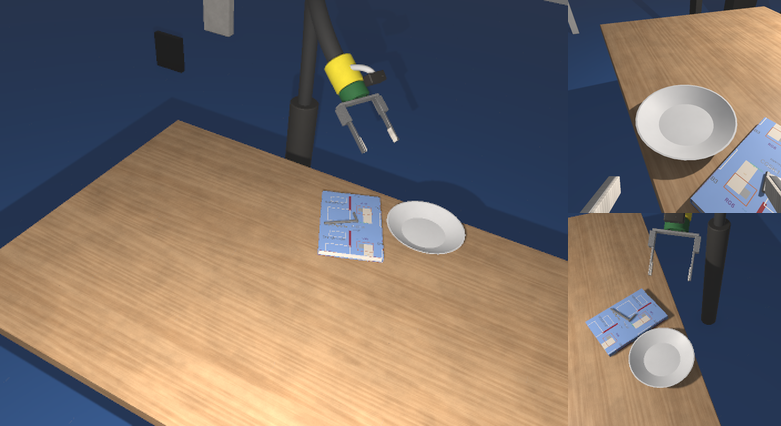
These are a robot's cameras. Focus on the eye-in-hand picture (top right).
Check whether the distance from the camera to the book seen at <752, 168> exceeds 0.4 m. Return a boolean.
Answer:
false
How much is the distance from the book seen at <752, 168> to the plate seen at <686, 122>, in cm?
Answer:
My estimate is 13.7 cm.
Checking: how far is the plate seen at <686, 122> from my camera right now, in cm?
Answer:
Maybe 35.7 cm.
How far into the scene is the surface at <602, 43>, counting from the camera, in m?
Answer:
1.981 m from the camera.
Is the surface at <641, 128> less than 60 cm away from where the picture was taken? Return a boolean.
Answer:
true
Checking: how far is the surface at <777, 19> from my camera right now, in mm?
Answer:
Maybe 768 mm.
